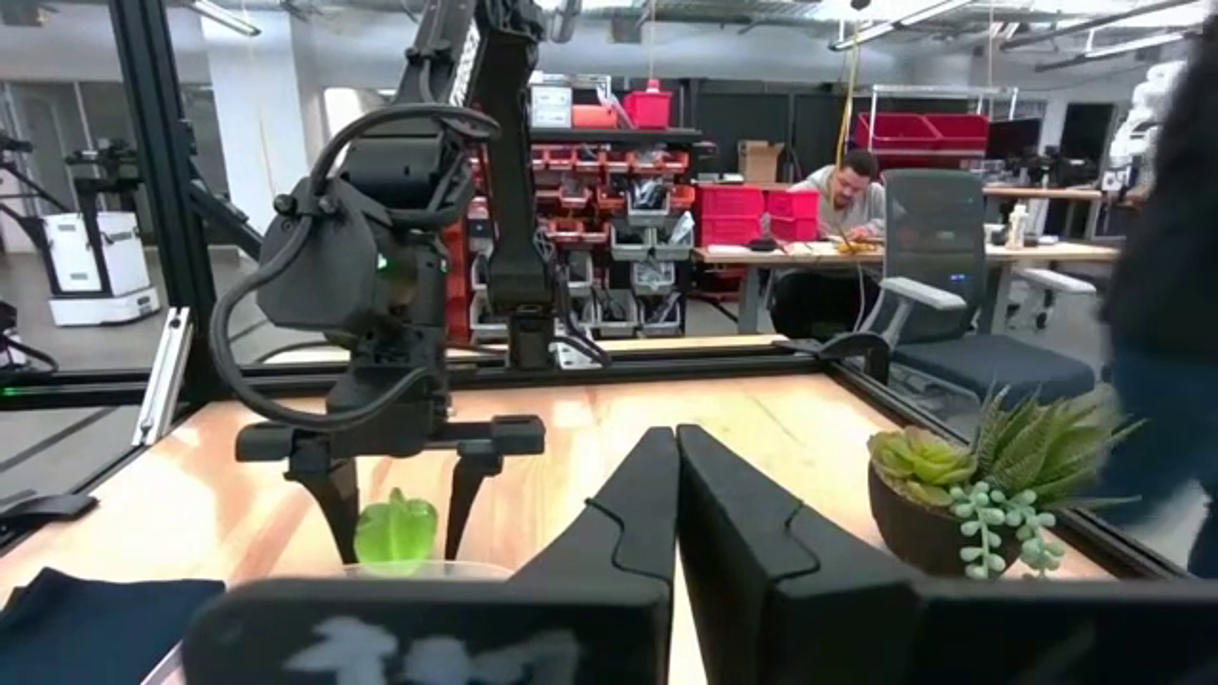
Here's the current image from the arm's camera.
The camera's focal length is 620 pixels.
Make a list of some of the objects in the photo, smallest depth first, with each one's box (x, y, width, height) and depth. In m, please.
dark blue cloth: [0, 569, 225, 116]; 0.319 m
potted succulent plant: [868, 388, 268, 192]; 0.356 m
wooden desk: [0, 375, 893, 310]; 0.458 m
black office chair: [862, 169, 234, 234]; 2.072 m
red storage bin: [624, 80, 48, 49]; 2.224 m
gray storage bin: [609, 221, 46, 40]; 2.263 m
wooden desk: [695, 242, 424, 93]; 2.288 m
gray storage bin: [632, 261, 44, 34]; 2.294 m
gray storage bin: [596, 289, 43, 50]; 2.362 m
red storage bin: [698, 185, 67, 34]; 2.426 m
white bottle: [1007, 204, 21, 45]; 2.695 m
cardboard box: [738, 141, 46, 42]; 3.723 m
red storage bin: [855, 112, 85, 40]; 3.745 m
red storage bin: [925, 114, 65, 40]; 3.759 m

